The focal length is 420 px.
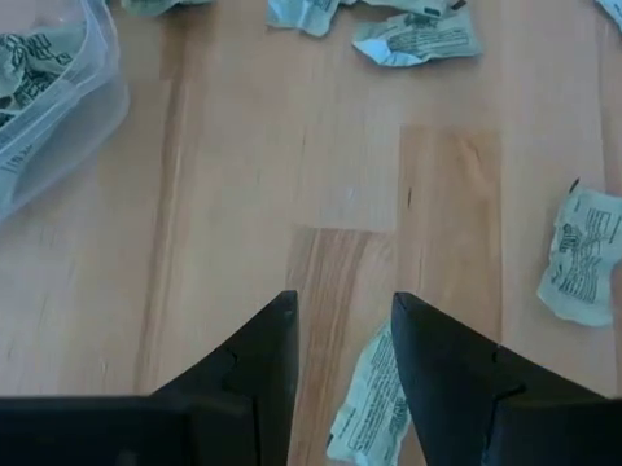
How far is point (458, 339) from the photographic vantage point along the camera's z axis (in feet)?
0.252

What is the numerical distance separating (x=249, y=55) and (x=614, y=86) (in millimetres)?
162

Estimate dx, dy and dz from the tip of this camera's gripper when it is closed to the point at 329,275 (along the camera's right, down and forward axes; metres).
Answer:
(-0.002, -0.003, 0.060)

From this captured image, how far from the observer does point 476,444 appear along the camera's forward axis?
6.4 centimetres

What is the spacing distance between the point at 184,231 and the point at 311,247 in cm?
5.3

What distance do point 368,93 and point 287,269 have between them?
8.5cm

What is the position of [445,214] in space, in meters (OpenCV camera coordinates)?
(0.055, -0.008, 0.174)

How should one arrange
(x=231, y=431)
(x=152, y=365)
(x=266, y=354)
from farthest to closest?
(x=152, y=365) → (x=266, y=354) → (x=231, y=431)

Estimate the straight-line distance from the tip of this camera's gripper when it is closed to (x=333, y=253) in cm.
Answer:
6.3

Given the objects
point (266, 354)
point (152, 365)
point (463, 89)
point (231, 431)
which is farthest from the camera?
point (463, 89)

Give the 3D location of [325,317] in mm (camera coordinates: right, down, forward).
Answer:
(6, 34, 166)

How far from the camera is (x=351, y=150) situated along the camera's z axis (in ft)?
0.592

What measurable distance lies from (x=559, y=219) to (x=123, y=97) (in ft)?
0.631

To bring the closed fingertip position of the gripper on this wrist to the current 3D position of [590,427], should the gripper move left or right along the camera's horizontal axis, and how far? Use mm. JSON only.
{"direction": "right", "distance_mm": 19}

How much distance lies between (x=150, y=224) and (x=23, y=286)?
0.058m

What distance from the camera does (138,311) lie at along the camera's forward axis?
0.168 metres

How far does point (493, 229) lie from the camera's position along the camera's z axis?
0.565 feet

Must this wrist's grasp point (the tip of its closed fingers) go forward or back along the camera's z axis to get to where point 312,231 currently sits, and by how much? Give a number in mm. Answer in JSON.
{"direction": "forward", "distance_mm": 64}

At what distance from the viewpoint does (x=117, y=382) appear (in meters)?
0.162

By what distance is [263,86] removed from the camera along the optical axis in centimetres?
18.7

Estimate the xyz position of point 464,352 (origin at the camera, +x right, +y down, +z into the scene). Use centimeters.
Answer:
(2.6, 2.1, 7.2)

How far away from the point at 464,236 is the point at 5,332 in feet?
0.625

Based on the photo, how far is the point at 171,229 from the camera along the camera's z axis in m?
0.175

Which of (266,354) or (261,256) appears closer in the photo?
(266,354)

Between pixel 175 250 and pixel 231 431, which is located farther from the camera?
pixel 175 250

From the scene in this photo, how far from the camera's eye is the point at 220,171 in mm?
180

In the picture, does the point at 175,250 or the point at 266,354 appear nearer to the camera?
the point at 266,354
